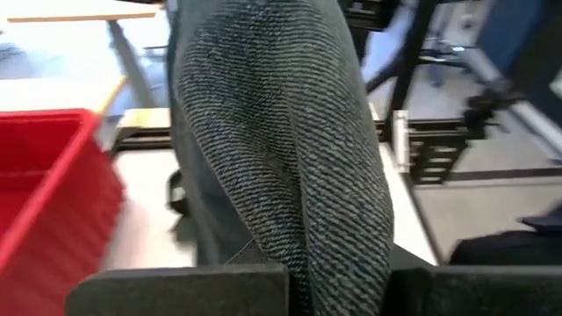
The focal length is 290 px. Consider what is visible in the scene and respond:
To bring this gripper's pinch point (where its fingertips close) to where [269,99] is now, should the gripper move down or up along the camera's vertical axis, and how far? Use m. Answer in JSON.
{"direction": "up", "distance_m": 0.035}

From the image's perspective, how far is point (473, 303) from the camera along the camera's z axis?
0.117 ft

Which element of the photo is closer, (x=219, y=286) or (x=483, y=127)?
(x=219, y=286)

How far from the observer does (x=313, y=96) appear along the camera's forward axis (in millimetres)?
71

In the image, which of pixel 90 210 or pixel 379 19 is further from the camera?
pixel 90 210

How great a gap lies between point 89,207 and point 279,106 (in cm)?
47.8

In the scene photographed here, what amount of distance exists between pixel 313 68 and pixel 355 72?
0.040 ft

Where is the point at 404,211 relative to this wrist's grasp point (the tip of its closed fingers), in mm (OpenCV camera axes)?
(252, 93, 505)

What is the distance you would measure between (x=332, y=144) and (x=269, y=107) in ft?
0.069

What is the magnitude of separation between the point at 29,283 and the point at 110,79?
597mm

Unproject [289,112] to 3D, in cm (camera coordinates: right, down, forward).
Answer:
(0.2, -1.2, 7.5)

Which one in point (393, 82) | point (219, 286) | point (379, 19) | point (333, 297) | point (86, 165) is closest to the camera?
point (219, 286)

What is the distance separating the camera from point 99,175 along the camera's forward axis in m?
0.462

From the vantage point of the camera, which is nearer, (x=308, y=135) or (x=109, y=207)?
(x=308, y=135)

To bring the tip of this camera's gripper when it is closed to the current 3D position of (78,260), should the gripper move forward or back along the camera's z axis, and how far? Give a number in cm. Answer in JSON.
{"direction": "forward", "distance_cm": 30.9}

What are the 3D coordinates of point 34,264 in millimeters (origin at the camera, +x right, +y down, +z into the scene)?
(-294, 125, 333)

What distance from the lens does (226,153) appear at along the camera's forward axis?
78mm

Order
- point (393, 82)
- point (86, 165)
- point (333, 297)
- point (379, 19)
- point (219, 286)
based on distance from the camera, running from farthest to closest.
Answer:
point (393, 82), point (86, 165), point (379, 19), point (333, 297), point (219, 286)

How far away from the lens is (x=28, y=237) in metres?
0.319

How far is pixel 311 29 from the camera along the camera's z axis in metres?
0.073

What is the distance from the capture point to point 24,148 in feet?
1.548

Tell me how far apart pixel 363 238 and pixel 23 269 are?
41.6 cm

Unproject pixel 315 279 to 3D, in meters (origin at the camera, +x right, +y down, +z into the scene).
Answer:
(0.007, 0.026, 0.061)

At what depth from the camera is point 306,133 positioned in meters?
0.071

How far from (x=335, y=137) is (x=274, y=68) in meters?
0.025

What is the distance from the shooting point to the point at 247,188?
0.075 m

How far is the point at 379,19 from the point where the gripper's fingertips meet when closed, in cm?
18.0
